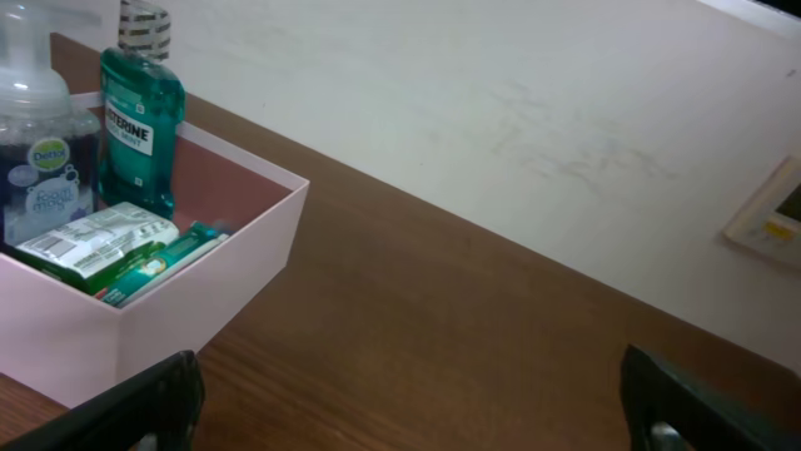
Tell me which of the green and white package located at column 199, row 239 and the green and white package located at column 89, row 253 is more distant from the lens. The green and white package located at column 199, row 239.
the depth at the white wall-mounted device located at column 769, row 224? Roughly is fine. 21 inches.
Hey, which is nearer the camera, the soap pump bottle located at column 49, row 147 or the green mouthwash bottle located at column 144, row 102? The soap pump bottle.
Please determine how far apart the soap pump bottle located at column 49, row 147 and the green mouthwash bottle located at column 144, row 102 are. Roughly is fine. 3 inches.
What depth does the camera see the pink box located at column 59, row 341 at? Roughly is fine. 8 inches.
